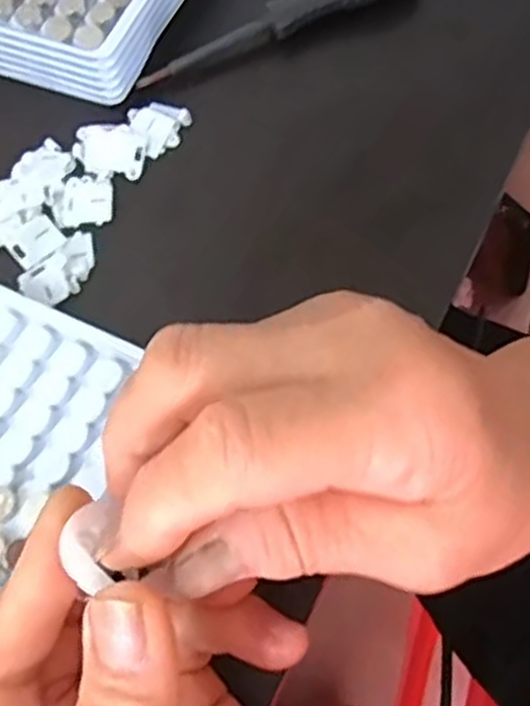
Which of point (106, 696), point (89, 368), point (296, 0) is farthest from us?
point (296, 0)

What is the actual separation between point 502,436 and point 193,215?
0.193 m

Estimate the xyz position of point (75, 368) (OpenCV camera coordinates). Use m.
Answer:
(-0.069, 0.004, 0.298)

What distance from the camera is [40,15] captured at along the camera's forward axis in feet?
1.079

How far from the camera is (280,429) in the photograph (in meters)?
0.172

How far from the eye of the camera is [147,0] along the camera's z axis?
334mm

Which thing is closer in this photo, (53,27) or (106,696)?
(106,696)

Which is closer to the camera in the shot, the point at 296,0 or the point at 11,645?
the point at 11,645

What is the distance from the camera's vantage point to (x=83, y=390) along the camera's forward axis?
29.4 cm

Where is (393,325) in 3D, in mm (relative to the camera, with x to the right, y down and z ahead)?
(31, -7, 184)

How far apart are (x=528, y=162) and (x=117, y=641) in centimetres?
116.3

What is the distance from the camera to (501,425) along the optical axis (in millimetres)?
184

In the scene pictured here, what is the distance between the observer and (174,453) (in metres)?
0.182

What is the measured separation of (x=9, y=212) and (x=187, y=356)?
0.176 metres

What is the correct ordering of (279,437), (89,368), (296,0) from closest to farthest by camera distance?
(279,437), (89,368), (296,0)

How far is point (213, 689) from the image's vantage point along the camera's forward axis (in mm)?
242

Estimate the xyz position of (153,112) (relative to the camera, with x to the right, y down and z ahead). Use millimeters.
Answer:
(-50, -108, 340)

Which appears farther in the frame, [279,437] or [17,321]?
[17,321]

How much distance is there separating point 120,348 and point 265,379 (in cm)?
12.3

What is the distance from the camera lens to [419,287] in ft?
1.033

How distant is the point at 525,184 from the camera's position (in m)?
1.206

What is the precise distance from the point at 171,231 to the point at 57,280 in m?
0.050

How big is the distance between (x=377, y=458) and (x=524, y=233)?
2.265 ft
